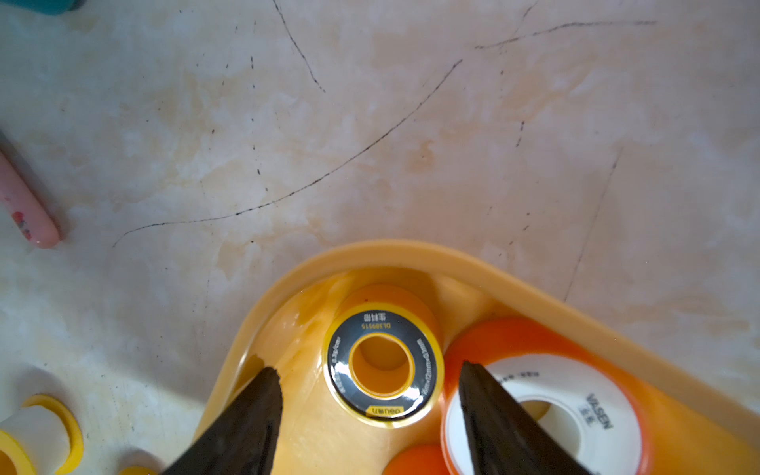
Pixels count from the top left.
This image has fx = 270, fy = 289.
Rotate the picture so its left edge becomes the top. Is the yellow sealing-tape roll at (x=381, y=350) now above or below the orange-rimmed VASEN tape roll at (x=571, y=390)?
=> above
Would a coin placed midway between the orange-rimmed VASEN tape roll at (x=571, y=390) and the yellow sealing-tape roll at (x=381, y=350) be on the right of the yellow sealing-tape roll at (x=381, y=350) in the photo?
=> yes
